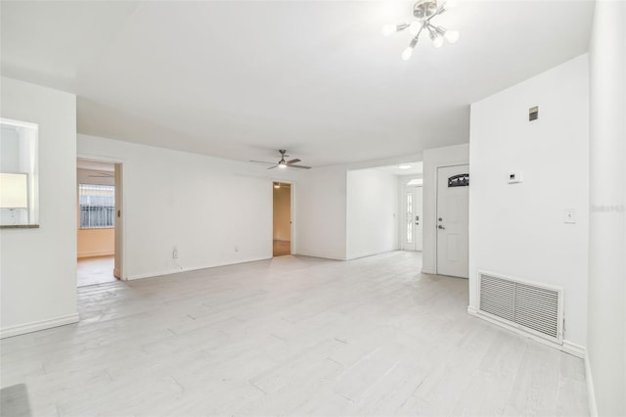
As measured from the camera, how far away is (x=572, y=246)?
91.7 inches

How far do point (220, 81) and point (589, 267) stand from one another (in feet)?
11.6

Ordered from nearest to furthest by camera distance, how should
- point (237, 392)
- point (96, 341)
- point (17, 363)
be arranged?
1. point (237, 392)
2. point (17, 363)
3. point (96, 341)

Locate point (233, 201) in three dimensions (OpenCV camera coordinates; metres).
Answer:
(-1.93, -0.18, 6.60)

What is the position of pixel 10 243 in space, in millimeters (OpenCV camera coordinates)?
(-2981, 342, 2682)

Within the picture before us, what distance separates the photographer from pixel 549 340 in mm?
2471

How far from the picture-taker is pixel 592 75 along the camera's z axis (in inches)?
75.9

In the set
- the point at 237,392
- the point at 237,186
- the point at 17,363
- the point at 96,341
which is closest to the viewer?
the point at 237,392

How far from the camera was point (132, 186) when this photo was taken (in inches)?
199

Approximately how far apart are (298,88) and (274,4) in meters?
1.15

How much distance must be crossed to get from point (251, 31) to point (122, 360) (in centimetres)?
276

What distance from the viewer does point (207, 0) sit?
163cm

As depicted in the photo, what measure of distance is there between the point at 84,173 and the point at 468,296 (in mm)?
9605

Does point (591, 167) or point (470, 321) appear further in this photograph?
point (470, 321)

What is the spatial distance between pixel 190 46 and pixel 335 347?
2.77m

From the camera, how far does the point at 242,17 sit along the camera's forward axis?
5.81 feet

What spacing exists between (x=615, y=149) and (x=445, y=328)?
86.9 inches

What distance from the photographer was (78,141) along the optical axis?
177 inches

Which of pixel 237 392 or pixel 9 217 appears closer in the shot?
pixel 237 392

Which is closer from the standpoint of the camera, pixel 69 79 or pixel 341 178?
pixel 69 79

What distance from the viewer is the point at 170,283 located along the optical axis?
4695 millimetres

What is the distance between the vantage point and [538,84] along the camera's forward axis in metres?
2.57

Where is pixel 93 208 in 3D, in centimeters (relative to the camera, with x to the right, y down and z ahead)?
(-627, -1, 777)
